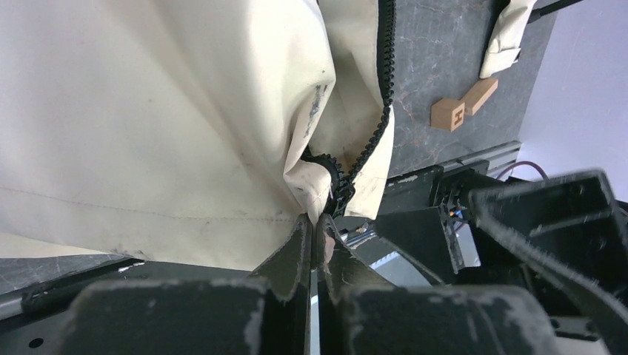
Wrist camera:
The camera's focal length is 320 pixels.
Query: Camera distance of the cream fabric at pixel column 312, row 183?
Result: approx. 0.138 meters
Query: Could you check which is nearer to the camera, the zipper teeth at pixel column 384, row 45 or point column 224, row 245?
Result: the zipper teeth at pixel column 384, row 45
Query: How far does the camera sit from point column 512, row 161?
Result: approx. 0.753 meters
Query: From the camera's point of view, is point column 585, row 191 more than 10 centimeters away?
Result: yes
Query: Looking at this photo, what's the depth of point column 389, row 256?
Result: approx. 0.462 meters
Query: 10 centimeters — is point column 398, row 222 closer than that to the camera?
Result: no
